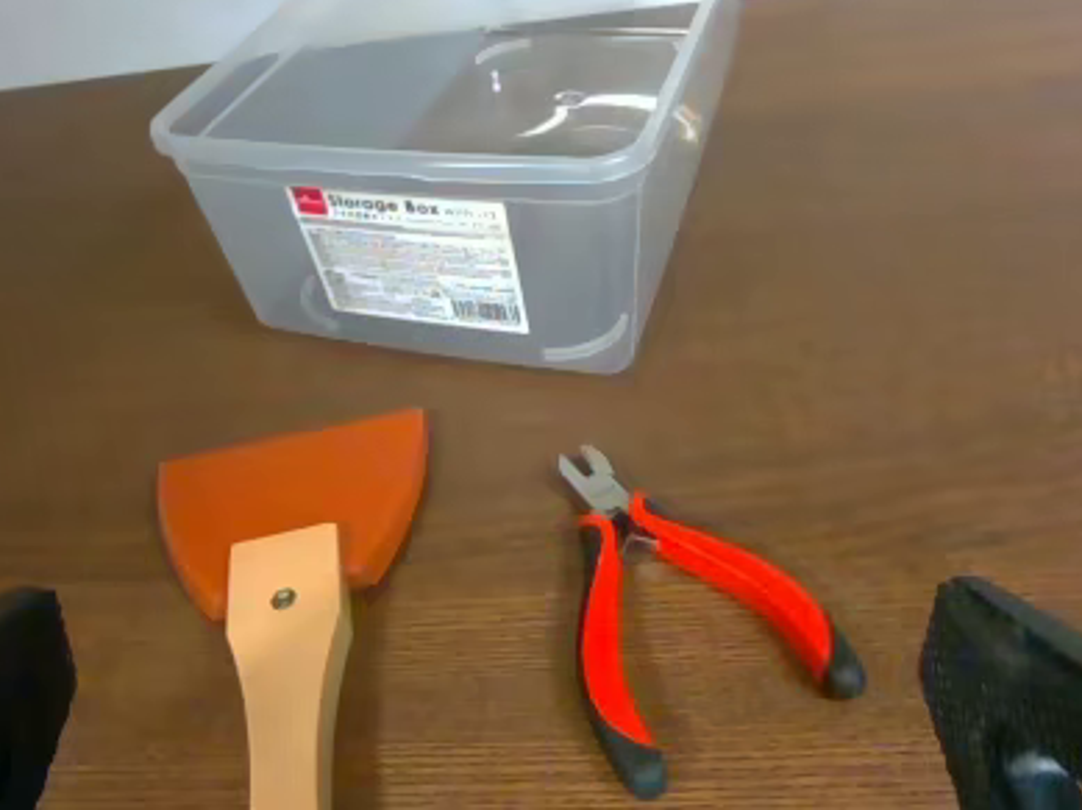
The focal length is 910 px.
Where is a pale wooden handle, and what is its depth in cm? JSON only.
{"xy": [290, 658], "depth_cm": 25.2}
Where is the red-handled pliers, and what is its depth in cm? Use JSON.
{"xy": [730, 572], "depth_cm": 26.0}
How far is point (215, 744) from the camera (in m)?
0.250
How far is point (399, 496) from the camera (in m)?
0.299
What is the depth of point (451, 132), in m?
0.501
